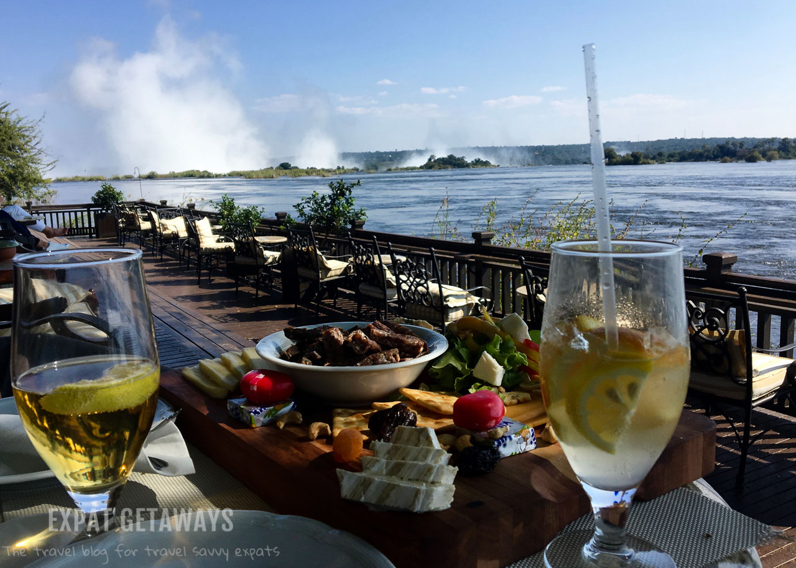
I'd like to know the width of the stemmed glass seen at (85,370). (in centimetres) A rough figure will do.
7 cm

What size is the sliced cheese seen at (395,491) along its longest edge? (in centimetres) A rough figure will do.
7 cm

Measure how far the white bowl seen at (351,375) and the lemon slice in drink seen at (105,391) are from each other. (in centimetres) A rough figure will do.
26 cm

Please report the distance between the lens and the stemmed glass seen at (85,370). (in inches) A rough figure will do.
17 in

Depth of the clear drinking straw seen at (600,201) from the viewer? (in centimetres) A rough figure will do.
45 cm

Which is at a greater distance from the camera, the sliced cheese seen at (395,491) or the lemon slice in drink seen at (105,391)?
The sliced cheese

